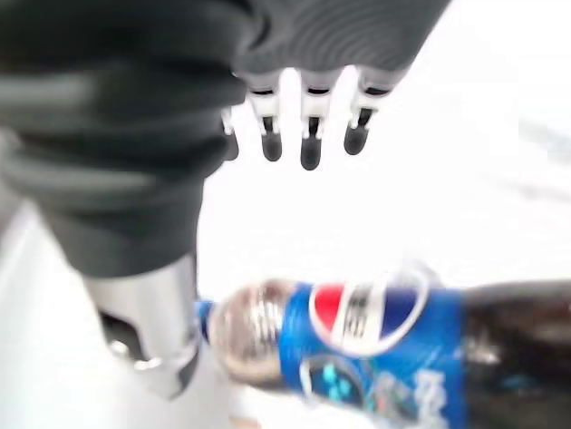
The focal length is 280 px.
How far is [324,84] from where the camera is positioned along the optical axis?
108 millimetres

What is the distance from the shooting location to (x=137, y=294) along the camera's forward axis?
0.220 ft

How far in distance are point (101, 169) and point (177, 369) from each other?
77mm

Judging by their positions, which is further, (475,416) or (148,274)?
(475,416)

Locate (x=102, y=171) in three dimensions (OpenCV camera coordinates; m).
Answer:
(-0.031, -0.007, 0.048)

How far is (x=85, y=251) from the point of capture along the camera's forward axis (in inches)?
2.30

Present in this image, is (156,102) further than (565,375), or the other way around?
(565,375)

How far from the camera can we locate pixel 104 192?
0.05m

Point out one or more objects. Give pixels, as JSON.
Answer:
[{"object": "blue-label bottle", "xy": [378, 341]}]

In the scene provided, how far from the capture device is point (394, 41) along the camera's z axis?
3.10 inches

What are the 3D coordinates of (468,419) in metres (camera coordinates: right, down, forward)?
(0.056, 0.062, 0.086)

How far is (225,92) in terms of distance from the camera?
0.186 feet

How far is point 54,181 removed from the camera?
0.05 meters

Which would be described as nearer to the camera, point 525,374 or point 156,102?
point 156,102

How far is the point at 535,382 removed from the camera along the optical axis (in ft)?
0.26

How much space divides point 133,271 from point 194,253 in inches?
0.58

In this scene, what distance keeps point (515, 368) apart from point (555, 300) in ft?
0.08
